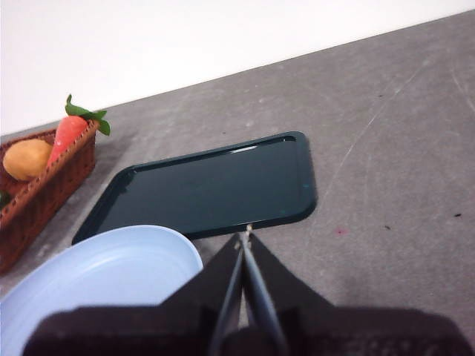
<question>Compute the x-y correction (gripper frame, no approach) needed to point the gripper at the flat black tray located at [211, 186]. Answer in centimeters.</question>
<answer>Left 3.6 cm / down 7.8 cm.</answer>
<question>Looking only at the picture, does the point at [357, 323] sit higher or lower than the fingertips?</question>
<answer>Lower.</answer>
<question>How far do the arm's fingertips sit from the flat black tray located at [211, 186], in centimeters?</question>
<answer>About 25.8 cm.</answer>
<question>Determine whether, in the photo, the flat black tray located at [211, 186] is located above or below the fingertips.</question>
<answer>Above.</answer>
